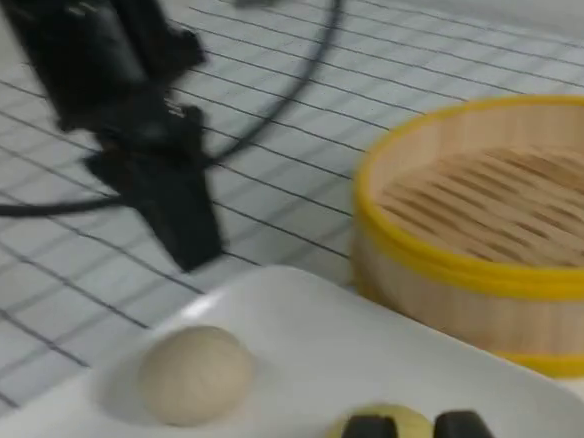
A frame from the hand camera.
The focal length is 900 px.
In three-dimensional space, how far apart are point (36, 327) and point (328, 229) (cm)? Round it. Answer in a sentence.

In the real scene, point (36, 327) and point (328, 229) are separated by 19 centimetres, point to point.

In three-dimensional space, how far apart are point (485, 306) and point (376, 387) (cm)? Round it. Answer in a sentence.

In the real scene, point (485, 306) and point (376, 387) are separated by 7 centimetres, point to point.

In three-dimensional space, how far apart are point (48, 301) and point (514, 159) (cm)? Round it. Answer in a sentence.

In the real scene, point (48, 301) and point (514, 159) are separated by 31 centimetres, point to point.

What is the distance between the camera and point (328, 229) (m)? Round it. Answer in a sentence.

Seen from the camera, point (328, 229) lies at a depth of 0.60 metres.

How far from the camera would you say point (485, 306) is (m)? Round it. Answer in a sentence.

Relative to the camera, point (485, 306) sits at a depth of 0.44 metres.

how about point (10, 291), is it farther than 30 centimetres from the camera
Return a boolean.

True

